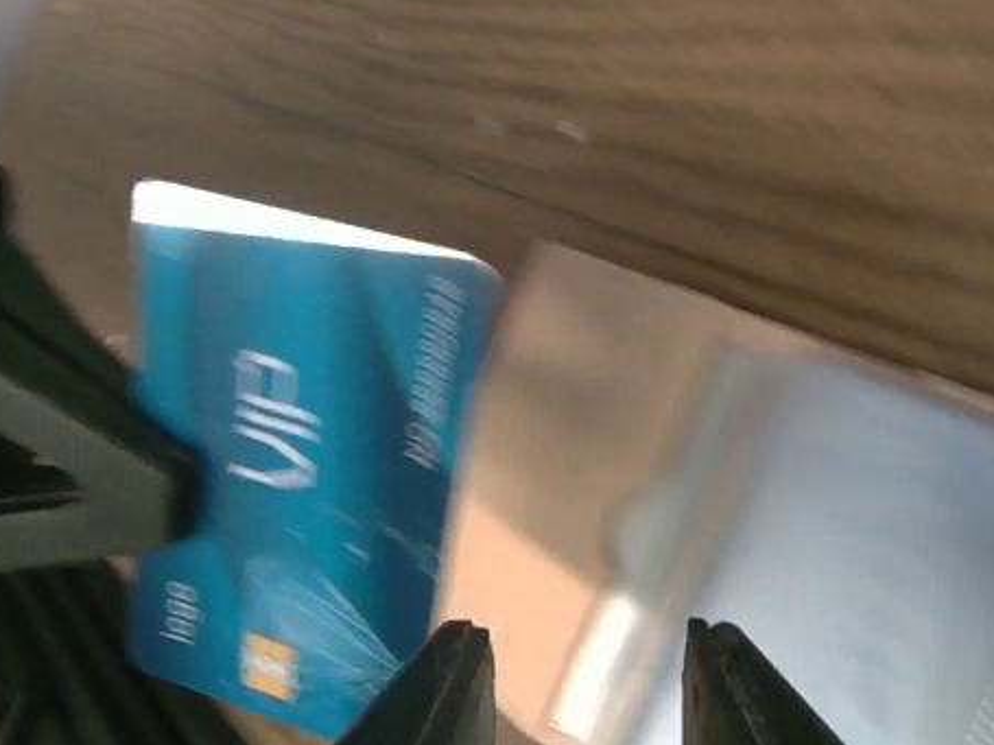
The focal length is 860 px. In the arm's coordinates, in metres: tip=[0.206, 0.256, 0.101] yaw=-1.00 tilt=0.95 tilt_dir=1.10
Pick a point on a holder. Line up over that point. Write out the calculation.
Holder: at (536, 475)
Where the gripper would land: (825, 671)
Error right in the image ≈ -0.068 m
Error up in the image ≈ 0.045 m
Image right, in the arm's axes = (cos(yaw), sin(yaw)) = (cos(-1.00), sin(-1.00)) = (0.540, -0.841)
Image up, in the arm's axes = (-sin(yaw), cos(yaw)) = (0.841, 0.540)
Move = error right × image right + error up × image up = -0.068 × (0.540, -0.841) + 0.045 × (0.841, 0.540) = (0.001, 0.081) m
Goal = tip + move = (0.206, 0.256) + (0.001, 0.081) = (0.207, 0.337) m
Length of the move = √(0.001² + 0.081²) = 0.081 m
Lined up to begin with (within 0.02 m)? 0.081 ≥ 0.02, so no
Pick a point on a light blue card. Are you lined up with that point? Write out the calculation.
Light blue card: at (907, 584)
Where the gripper would land: (825, 671)
Error right in the image ≈ 0.016 m
Error up in the image ≈ 0.014 m
Image right, in the arm's axes = (cos(yaw), sin(yaw)) = (cos(-1.00), sin(-1.00)) = (0.540, -0.841)
Image up, in the arm's axes = (-sin(yaw), cos(yaw)) = (0.841, 0.540)
Move = error right × image right + error up × image up = 0.016 × (0.540, -0.841) + 0.014 × (0.841, 0.540) = (0.020, -0.006) m
Goal = tip + move = (0.206, 0.256) + (0.020, -0.006) = (0.226, 0.250) m
Length of the move = √(0.020² + (-0.006)²) = 0.021 m
Lined up (within 0.02 m)? 0.021 ≥ 0.02, so no
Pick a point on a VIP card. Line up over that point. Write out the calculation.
VIP card: at (296, 431)
Where the gripper would land: (825, 671)
Error right in the image ≈ -0.044 m
Error up in the image ≈ 0.033 m
Image right, in the arm's axes = (cos(yaw), sin(yaw)) = (cos(-1.00), sin(-1.00)) = (0.540, -0.841)
Image up, in the arm's axes = (-sin(yaw), cos(yaw)) = (0.841, 0.540)
Move = error right × image right + error up × image up = -0.044 × (0.540, -0.841) + 0.033 × (0.841, 0.540) = (0.004, 0.055) m
Goal = tip + move = (0.206, 0.256) + (0.004, 0.055) = (0.210, 0.311) m
Length of the move = √(0.004² + 0.055²) = 0.055 m
Lined up to begin with (within 0.02 m)? 0.055 ≥ 0.02, so no
